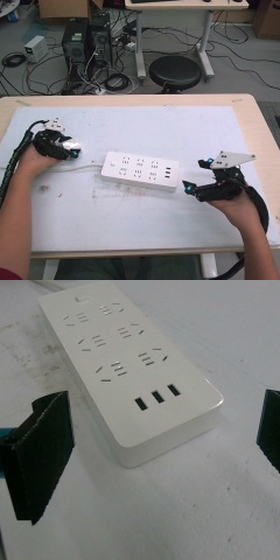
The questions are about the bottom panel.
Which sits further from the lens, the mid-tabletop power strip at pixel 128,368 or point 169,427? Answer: The mid-tabletop power strip at pixel 128,368
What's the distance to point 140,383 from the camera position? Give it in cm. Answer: 19.2 centimetres
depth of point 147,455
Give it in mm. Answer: 179 millimetres
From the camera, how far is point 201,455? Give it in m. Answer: 0.190 metres
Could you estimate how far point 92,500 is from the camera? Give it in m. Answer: 0.167 metres
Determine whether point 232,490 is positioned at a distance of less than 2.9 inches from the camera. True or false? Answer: False
